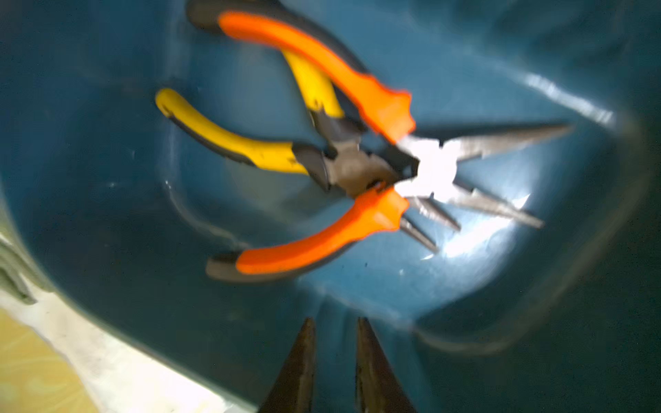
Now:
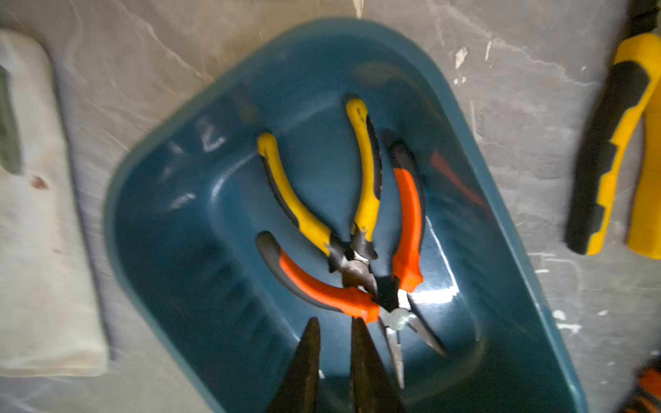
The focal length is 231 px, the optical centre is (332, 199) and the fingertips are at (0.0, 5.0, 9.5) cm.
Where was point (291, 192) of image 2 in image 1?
[223, 132]
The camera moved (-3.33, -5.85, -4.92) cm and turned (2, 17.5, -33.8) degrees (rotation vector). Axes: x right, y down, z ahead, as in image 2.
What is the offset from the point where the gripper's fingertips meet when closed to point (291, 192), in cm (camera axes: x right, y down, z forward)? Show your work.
In image 1: (223, 132)
Lens distortion: small
Without the rotation = (223, 132) rotated by (-2, -17.5, 33.8) degrees = (196, 50)
Parallax in y = 50 - 192 = -142 px
Pixels from centre = 50 - 199 = -149 px
Depth = (focal length * move down - pixels from centre * move ahead) / parallax = (231 * (-5.85) - (-149) * (-4.92)) / (-142) = (-1351.35 - 733.08) / (-142) = -2084.43 / (-142) = 14.7 cm
Right of the camera = (x - centre x) * depth / focal length = (291 - 332) * 14.7 / 231 = -2.6 cm
Down from the camera = (y - centre y) * depth / focal length = (192 - 199) * 14.7 / 231 = -0.4 cm
Offset = (right, down, depth) - fingertips = (-2.6, -0.4, 14.7) - (0.0, 5.0, 9.5) = (-2.6, -5.4, 5.2) cm
Between the fingers? no
